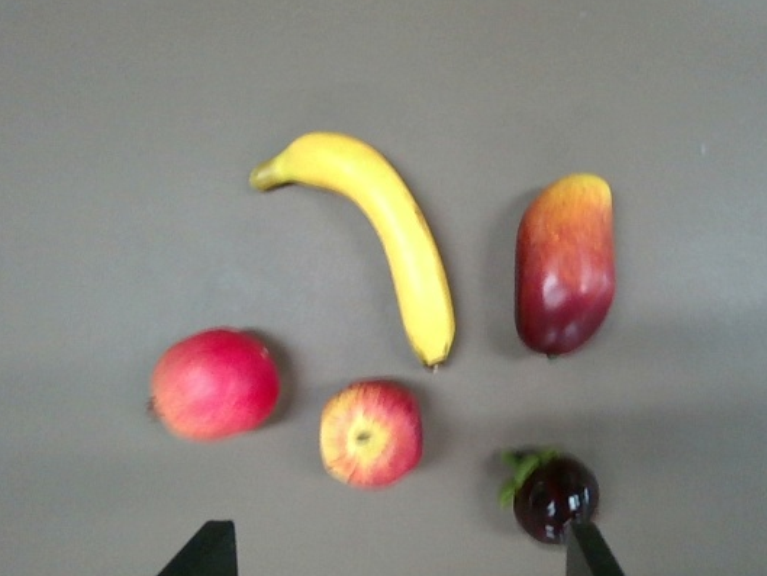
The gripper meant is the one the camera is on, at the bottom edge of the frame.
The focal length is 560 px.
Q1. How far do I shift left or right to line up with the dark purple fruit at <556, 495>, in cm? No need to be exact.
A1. right: 9 cm

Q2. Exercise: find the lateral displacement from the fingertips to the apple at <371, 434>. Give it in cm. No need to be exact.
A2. left: 3 cm

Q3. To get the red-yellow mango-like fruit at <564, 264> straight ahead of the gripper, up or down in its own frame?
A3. up

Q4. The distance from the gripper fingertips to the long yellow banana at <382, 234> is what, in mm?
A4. 251 mm

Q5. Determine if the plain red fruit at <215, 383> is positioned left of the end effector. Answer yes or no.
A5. yes

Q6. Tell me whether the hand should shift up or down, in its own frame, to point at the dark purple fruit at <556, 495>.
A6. down

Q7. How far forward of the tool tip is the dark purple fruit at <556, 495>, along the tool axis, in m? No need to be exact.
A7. 0.19 m

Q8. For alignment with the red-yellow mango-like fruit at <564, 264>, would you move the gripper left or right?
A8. right

